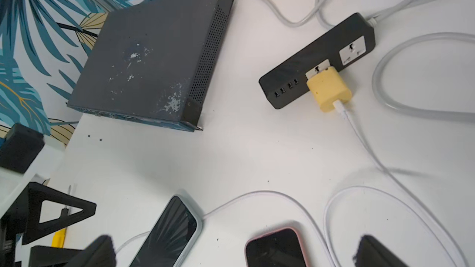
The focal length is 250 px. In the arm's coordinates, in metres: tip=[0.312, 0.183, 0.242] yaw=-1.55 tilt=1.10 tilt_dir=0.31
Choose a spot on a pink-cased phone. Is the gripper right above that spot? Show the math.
Pink-cased phone: at (282, 228)
Going straight down, the gripper lands at: (340, 265)
Error right in the picture ≈ -0.057 m
Error up in the picture ≈ 0.035 m
Picture right, in the arm's axes = (cos(yaw), sin(yaw)) = (cos(-1.55), sin(-1.55)) = (0.021, -1.000)
Picture up, in the arm's axes = (-sin(yaw), cos(yaw)) = (1.000, 0.021)
Move = error right * picture right + error up * picture up = -0.057 * (0.021, -1.000) + 0.035 * (1.000, 0.021) = (0.034, 0.058) m
New position = tip + move = (0.312, 0.183) + (0.034, 0.058) = (0.346, 0.241) m
Distance to move = sqrt(0.034^2 + 0.058^2) = 0.067 m
Lined up (within 0.02 m)? 0.067 >= 0.02, so no
